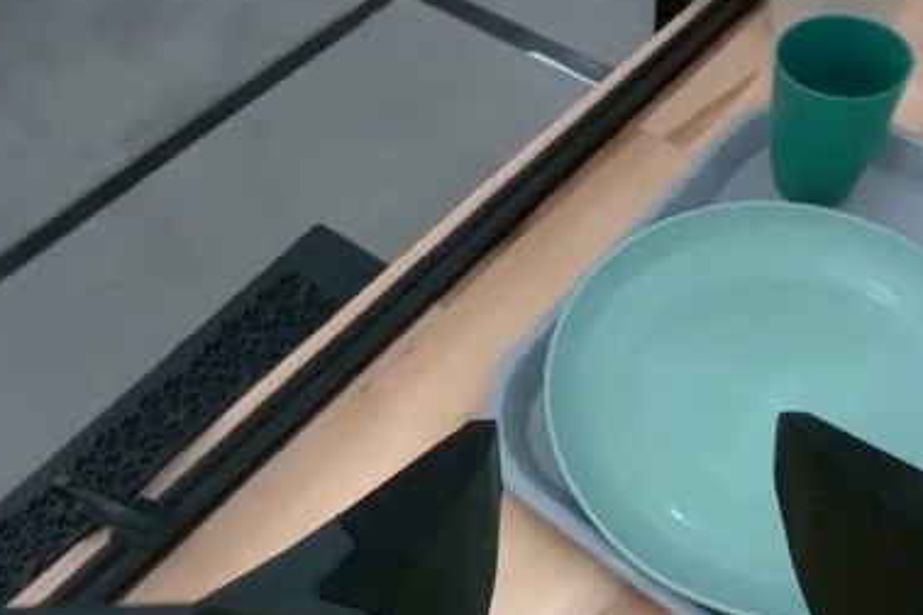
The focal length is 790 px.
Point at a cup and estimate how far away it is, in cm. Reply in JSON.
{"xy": [843, 59], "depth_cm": 49.0}
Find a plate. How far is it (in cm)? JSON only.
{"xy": [767, 308], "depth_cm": 47.9}
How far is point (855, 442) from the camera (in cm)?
9.5
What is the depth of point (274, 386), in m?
0.47
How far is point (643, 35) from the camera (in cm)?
203.3
